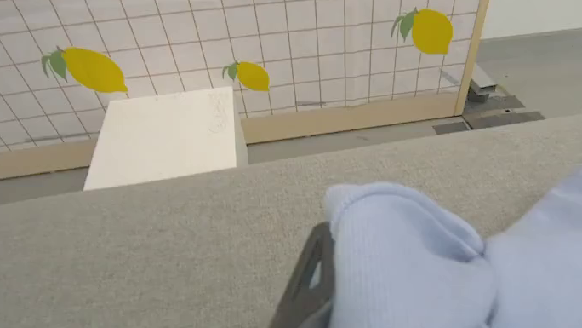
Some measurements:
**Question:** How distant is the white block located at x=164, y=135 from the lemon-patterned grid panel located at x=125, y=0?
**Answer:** 20.8 cm

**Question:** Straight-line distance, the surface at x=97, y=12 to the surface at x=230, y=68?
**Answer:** 21.5 cm

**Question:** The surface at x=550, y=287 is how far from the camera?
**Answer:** 14.7 cm

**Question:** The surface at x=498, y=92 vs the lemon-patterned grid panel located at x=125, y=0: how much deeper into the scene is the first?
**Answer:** 27.9 cm

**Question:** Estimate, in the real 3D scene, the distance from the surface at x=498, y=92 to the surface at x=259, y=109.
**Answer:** 56.0 cm

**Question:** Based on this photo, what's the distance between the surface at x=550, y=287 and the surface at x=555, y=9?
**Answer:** 104.5 cm

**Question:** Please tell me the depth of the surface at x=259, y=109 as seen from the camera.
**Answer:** 82.9 cm

